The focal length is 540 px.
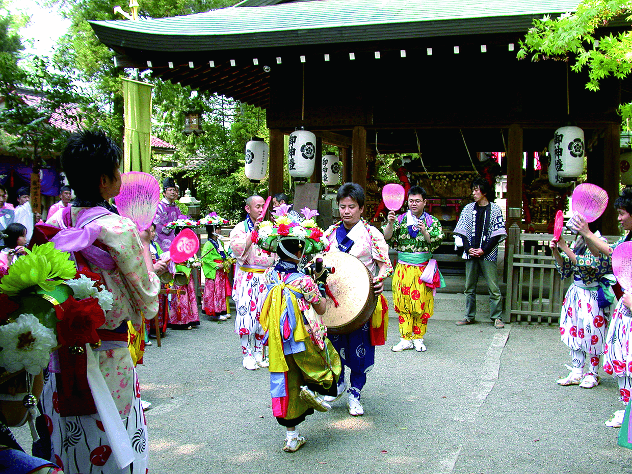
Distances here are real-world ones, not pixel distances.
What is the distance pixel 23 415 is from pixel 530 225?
884 centimetres

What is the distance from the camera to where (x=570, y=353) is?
5.04 m

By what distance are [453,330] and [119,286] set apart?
17.4ft

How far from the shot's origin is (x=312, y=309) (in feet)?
10.8

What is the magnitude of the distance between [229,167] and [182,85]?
8824 millimetres

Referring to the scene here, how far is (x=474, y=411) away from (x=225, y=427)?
6.03 feet

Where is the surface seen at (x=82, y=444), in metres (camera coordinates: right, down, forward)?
(-0.93, 0.82, 2.13)

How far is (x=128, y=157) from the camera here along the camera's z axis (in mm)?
6309

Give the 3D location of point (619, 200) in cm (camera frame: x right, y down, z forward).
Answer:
(204, -25, 360)

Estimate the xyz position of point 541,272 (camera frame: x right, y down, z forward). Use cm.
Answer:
(284, 45, 675)

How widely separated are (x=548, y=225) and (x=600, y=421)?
24.7ft

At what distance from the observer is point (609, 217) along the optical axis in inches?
324

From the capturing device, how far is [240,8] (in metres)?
9.88

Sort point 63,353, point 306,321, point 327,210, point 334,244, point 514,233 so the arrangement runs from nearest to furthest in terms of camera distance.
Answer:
point 63,353
point 306,321
point 334,244
point 514,233
point 327,210

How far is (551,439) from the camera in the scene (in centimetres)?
348

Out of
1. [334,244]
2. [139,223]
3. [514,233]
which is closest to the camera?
[139,223]

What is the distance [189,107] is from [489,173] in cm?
978

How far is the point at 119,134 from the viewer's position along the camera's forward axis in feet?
48.9

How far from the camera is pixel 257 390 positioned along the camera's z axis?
4.53 metres

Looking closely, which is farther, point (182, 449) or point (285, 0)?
point (285, 0)

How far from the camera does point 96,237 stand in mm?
2021

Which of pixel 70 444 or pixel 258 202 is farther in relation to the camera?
pixel 258 202

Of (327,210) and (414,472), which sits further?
(327,210)
